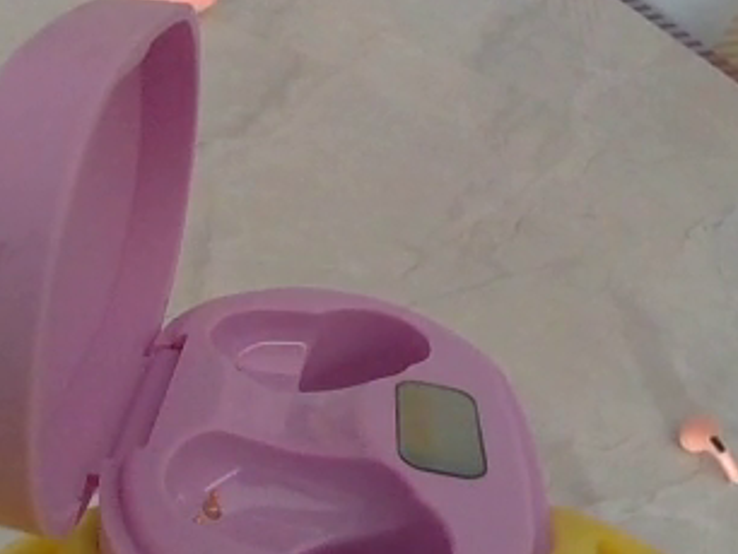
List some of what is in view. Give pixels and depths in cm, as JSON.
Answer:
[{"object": "lilac charging case", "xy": [331, 485], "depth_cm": 8.5}]

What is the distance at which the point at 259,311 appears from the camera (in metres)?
0.11

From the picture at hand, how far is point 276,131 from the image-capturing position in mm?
458

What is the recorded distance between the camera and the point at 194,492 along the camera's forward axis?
82mm

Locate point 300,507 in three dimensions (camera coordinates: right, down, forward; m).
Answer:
(-0.006, 0.020, 0.084)

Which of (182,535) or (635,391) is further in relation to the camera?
(635,391)

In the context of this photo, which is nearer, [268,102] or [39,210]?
[39,210]

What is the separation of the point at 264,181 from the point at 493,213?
0.12 m

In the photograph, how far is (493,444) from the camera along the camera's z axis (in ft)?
0.30

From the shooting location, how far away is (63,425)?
80 mm

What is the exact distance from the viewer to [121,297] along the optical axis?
102 millimetres

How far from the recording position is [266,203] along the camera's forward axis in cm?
42.2

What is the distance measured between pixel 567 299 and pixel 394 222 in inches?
3.55

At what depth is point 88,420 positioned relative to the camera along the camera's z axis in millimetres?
84

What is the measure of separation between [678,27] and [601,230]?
0.33 meters

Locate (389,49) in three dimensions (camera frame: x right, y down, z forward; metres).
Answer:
(0.012, -0.133, 0.547)

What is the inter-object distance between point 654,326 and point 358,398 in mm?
398

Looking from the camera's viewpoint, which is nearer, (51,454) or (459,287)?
(51,454)
